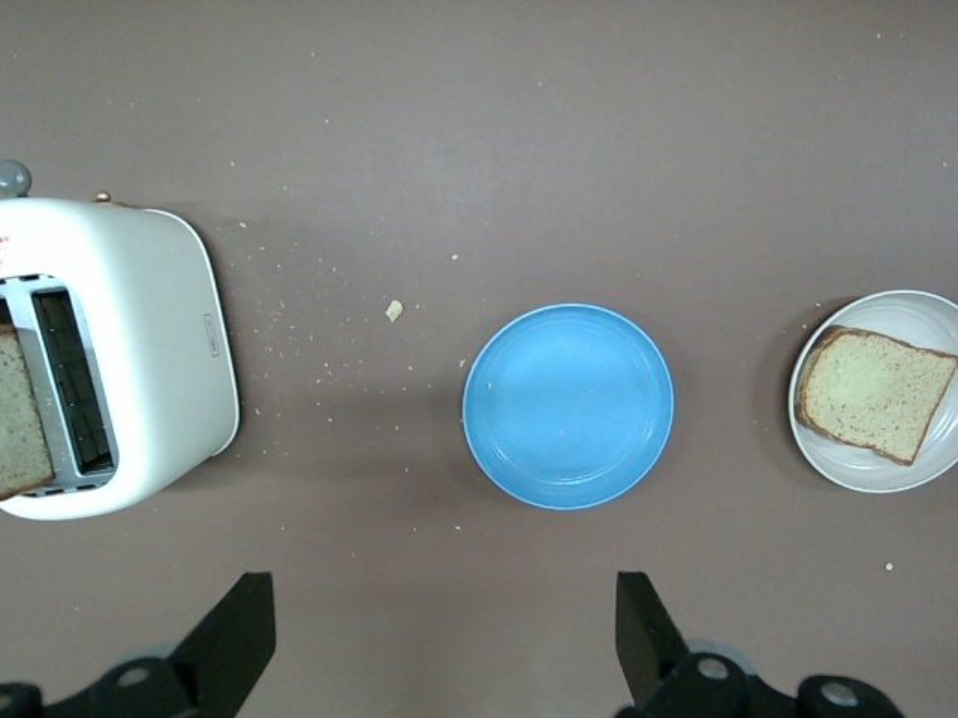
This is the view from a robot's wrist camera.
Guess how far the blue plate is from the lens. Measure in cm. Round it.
56
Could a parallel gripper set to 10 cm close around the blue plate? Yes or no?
No
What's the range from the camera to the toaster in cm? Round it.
38
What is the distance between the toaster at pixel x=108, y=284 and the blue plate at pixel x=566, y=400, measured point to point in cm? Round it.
38
